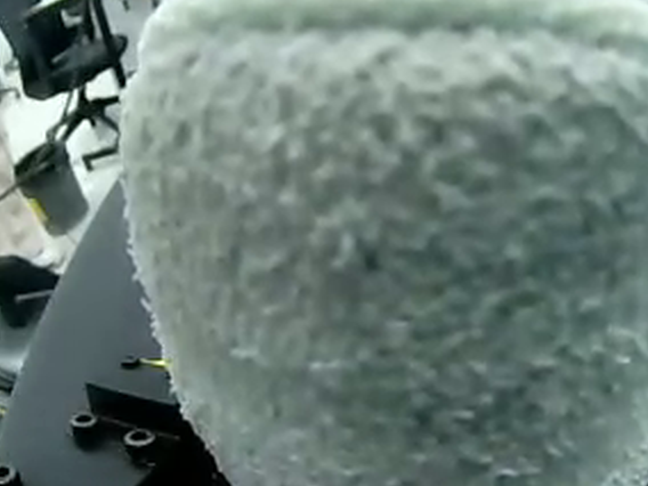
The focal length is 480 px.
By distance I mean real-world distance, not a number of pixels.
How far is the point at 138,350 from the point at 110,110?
2.43m

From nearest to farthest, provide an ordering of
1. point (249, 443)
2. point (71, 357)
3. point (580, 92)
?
point (580, 92)
point (249, 443)
point (71, 357)

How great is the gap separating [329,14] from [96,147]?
2349 millimetres

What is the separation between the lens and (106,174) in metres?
1.94

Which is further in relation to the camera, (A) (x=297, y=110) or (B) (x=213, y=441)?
(B) (x=213, y=441)

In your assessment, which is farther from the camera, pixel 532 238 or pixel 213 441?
pixel 213 441

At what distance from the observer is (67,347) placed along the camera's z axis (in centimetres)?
17.2

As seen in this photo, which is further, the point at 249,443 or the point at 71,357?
the point at 71,357

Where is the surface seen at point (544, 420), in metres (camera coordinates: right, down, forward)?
(0.023, 0.021, 0.048)

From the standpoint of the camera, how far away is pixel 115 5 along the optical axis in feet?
7.20

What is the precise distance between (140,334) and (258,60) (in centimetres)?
15.1

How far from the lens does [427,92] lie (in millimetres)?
39

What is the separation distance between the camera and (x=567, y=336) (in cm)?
4.5

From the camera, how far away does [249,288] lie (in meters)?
0.05

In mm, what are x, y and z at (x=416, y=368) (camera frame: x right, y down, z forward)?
(9, 13, 48)

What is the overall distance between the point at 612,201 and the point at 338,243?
2.6cm

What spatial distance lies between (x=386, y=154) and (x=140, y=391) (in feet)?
0.21

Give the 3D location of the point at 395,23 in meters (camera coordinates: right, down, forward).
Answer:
(0.006, -0.019, 0.039)

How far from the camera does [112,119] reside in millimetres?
2185

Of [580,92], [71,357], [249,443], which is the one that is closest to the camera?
[580,92]

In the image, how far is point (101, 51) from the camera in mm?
1904

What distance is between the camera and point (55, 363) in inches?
6.56
